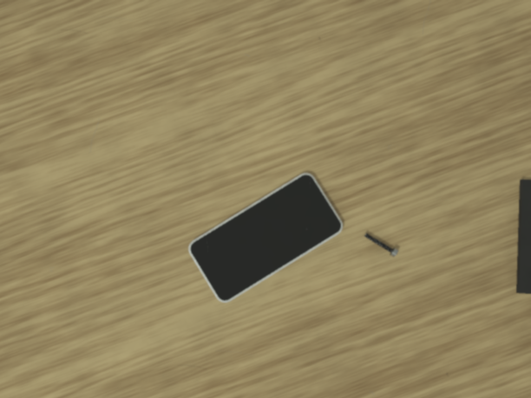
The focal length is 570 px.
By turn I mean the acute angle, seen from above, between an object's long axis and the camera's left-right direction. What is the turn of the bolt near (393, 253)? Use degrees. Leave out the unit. 32
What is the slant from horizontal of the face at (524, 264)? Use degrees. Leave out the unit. 2
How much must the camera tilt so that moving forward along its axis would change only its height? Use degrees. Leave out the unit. 5
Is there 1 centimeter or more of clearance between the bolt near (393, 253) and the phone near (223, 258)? Yes.
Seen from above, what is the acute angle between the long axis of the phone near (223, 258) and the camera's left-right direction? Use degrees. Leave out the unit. 32
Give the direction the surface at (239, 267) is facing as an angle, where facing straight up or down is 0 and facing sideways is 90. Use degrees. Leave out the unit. 0
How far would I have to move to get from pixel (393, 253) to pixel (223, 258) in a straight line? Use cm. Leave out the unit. 17
